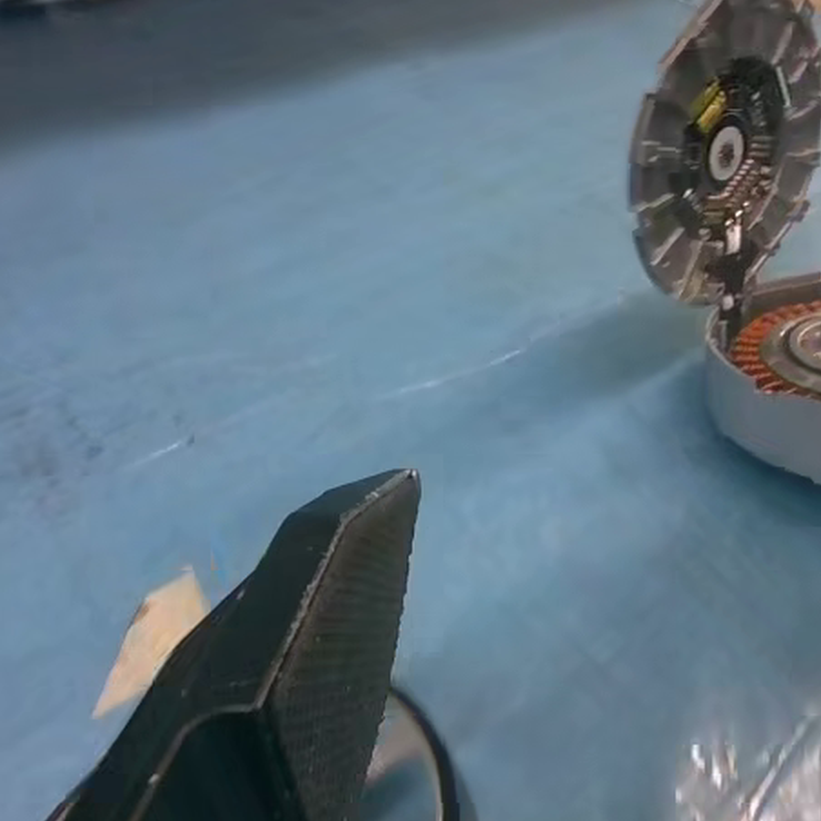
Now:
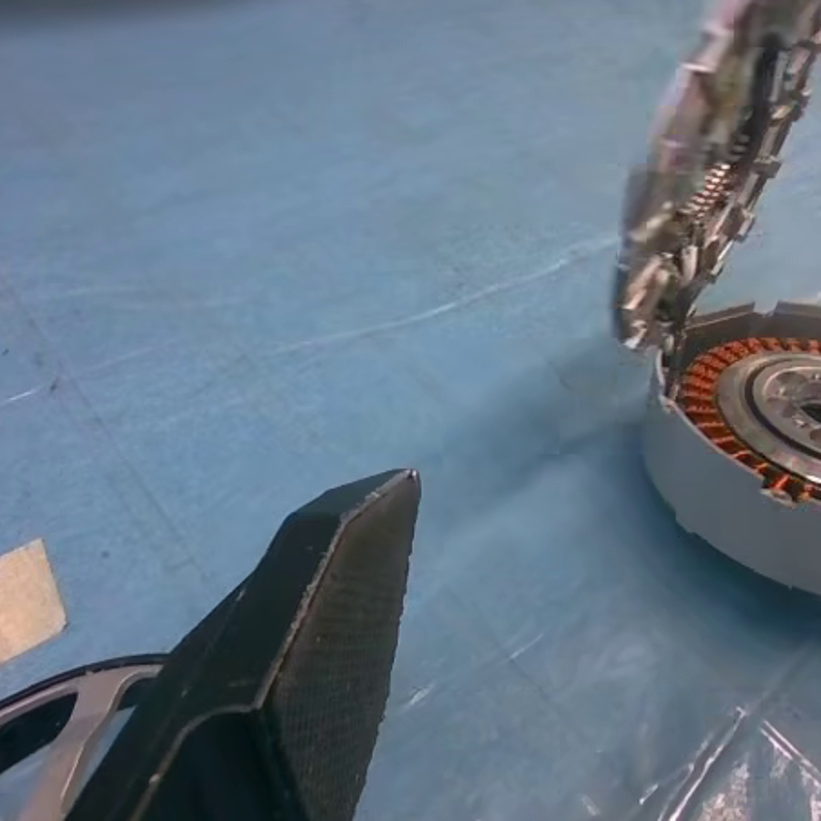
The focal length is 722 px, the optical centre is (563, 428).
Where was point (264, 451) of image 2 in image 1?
hidden
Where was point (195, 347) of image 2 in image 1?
[305, 400]
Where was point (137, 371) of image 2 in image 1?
[258, 424]
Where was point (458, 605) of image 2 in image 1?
[547, 617]
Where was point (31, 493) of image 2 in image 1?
[181, 531]
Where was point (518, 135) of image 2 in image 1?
[577, 189]
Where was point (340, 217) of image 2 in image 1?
[422, 276]
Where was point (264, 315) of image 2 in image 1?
[362, 368]
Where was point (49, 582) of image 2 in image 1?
[201, 605]
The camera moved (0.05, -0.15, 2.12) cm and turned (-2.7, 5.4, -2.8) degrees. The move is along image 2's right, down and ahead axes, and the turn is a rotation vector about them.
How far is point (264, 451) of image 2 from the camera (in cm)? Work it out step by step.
Same point in image 1: hidden, so can't triangulate
Depth by eye ≈ 18.9 cm
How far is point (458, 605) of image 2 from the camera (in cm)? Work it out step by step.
Same point in image 1: (547, 617)
Lens distortion: small
Without the rotation = (547, 617) rotated by (2.7, -5.4, 2.8) degrees = (471, 580)
Shift in y = 580 − 605 = -25 px
Pixels from centre = 580 − 428 = 152 px
Depth = (focal length × move down − pixels from centre × move ahead) ÷ shift = (722 × (-0.15) − 152 × 2.12) ÷ (-25) = (-108.3 − 322.24) ÷ (-25) = -430.54 ÷ (-25) = 17.2 cm
